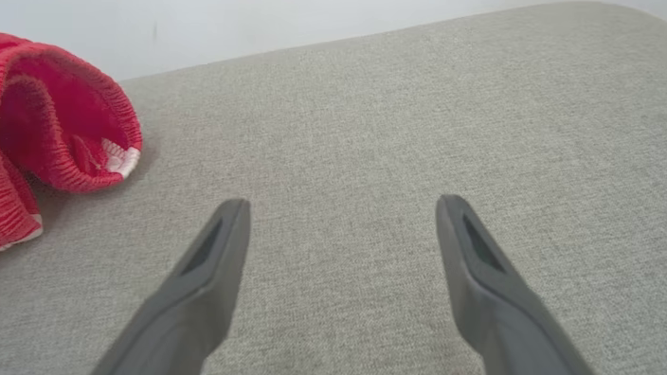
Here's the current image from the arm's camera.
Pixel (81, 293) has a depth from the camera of 20 centimetres.
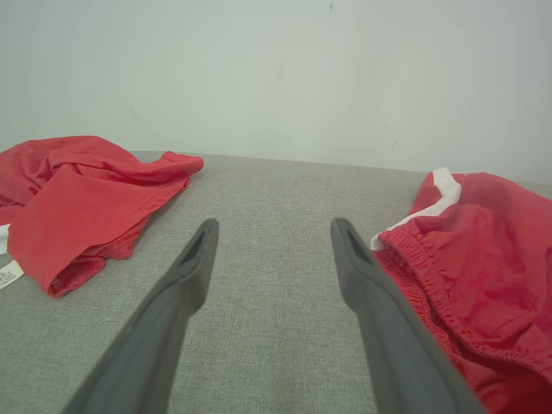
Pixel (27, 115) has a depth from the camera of 64 centimetres.
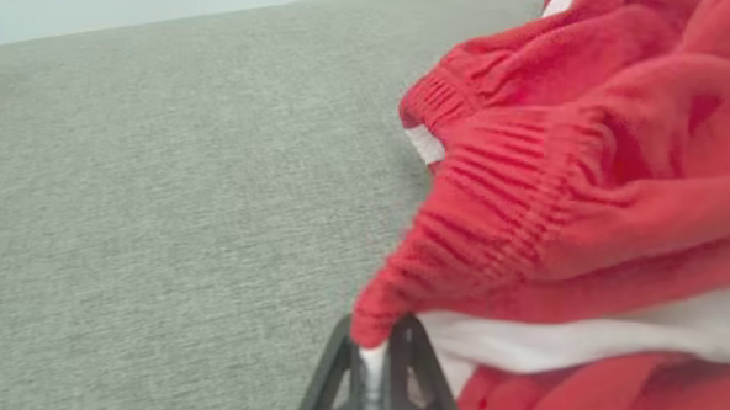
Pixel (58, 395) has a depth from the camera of 16 centimetres.
